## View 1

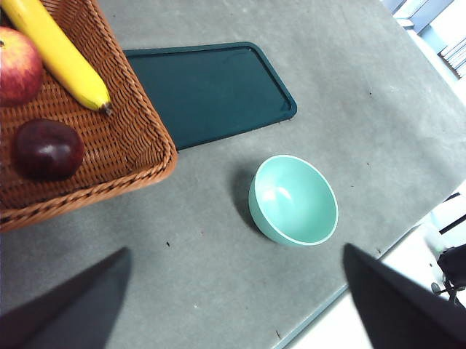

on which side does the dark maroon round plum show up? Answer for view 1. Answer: Left.
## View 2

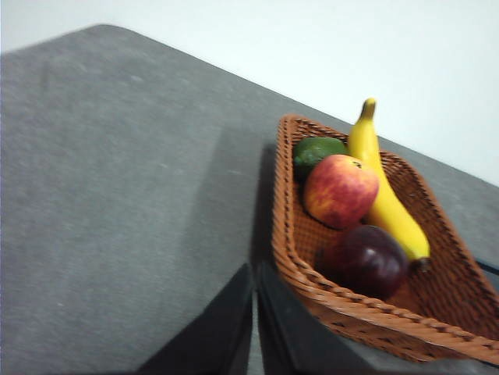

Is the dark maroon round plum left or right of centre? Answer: Right.
